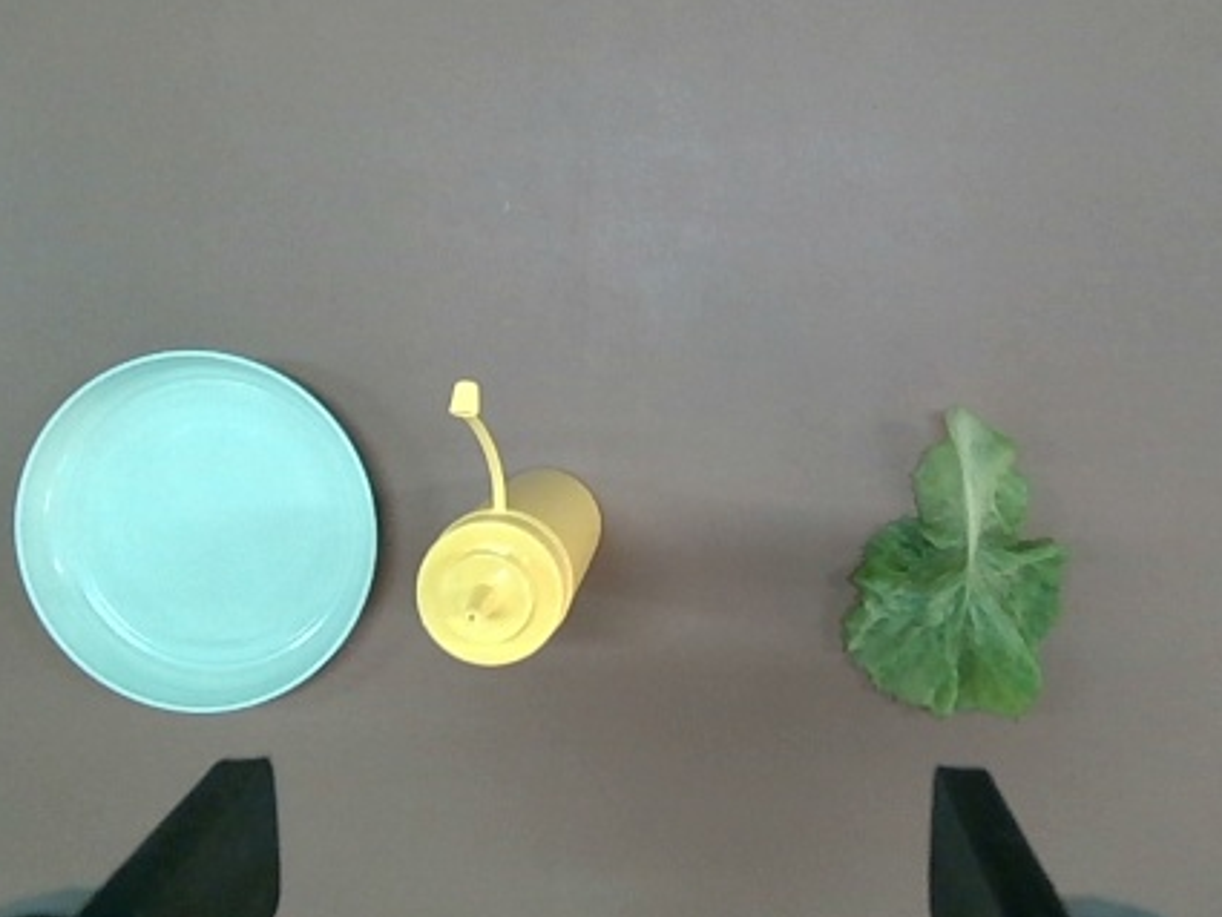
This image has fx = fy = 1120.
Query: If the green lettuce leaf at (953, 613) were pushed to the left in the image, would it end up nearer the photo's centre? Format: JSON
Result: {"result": "yes"}
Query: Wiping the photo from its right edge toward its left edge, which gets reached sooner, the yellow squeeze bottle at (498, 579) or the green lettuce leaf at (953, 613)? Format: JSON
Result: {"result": "the green lettuce leaf"}
